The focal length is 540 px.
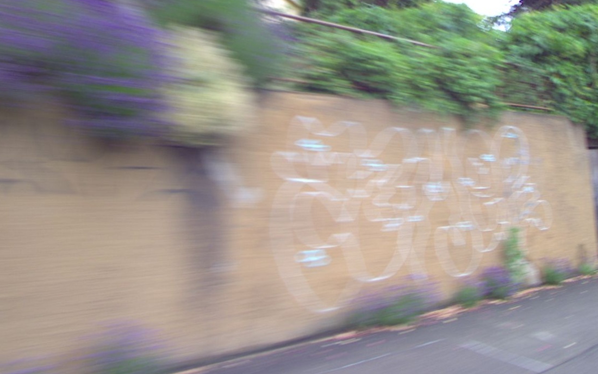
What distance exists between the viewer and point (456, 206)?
6361 millimetres

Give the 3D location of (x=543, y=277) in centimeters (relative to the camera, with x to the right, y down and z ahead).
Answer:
(344, 123, 756)

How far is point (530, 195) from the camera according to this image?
7.54 m

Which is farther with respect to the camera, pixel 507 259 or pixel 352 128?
pixel 507 259

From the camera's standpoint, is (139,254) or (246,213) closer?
(139,254)

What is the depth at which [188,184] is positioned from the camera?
408 centimetres

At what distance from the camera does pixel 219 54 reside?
4.09 meters

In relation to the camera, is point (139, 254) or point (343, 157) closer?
point (139, 254)

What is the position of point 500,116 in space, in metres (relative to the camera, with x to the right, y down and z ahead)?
(2.70, -0.91, 7.17)

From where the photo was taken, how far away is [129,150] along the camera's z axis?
12.4 feet

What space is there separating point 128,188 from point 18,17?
1.26 metres

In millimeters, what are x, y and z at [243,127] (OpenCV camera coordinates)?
(-435, -449, 4236)

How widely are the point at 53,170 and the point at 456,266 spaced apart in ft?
14.8

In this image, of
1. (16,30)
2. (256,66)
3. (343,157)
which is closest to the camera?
(16,30)

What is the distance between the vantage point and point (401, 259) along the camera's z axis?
563 cm

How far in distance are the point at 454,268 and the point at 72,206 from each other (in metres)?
4.31

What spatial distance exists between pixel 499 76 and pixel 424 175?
2.87 metres

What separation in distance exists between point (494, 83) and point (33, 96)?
19.2ft

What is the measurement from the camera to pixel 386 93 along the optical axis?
5.79 meters

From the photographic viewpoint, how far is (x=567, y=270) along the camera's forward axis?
771cm

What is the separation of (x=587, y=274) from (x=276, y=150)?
20.5ft

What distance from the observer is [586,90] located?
8953 mm

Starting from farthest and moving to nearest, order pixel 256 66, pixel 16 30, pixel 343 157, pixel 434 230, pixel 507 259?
pixel 507 259 → pixel 434 230 → pixel 343 157 → pixel 256 66 → pixel 16 30
